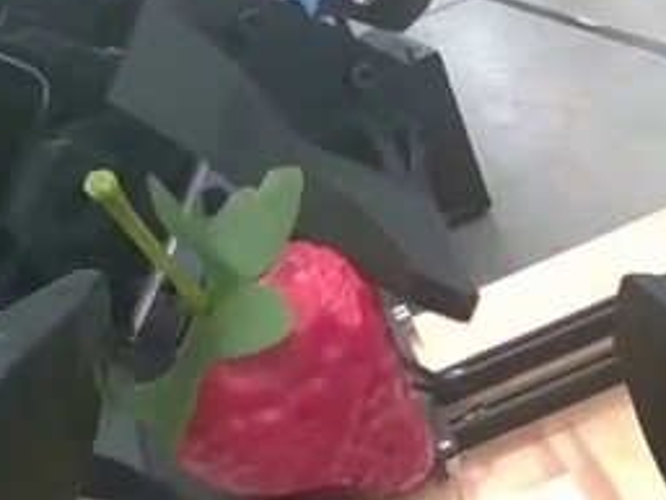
Q1. Which would the camera see as farther away: point x=496, y=107 or point x=584, y=182?
A1. Looks like point x=496, y=107.

Q2. Which would the camera see as farther away: point x=623, y=19 or point x=568, y=488?
A2. Looks like point x=623, y=19.

Q3. Which would the camera see as farther away: point x=91, y=68 or point x=483, y=164?
A3. Looks like point x=483, y=164.

